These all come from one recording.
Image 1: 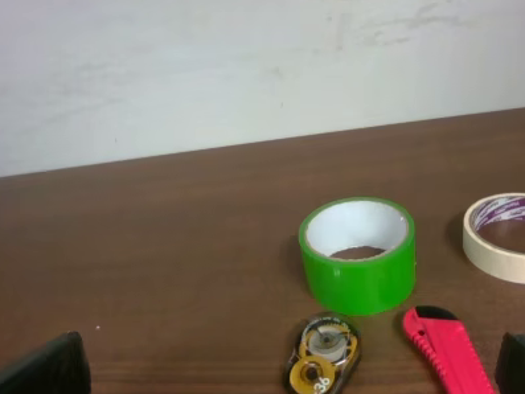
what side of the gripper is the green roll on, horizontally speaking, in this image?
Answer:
right
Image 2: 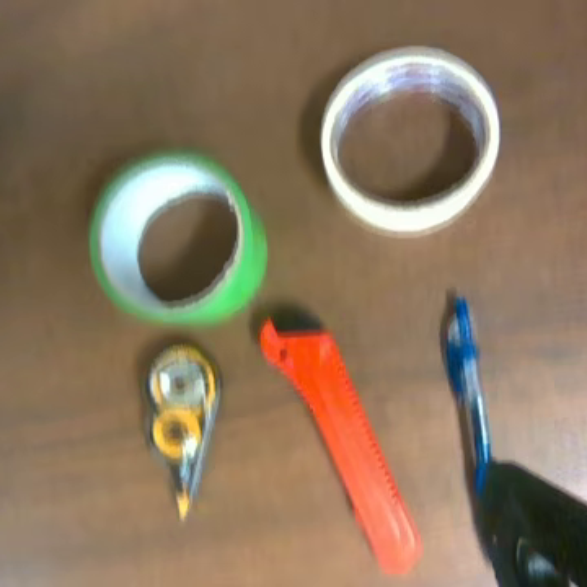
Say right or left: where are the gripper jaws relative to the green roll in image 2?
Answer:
right
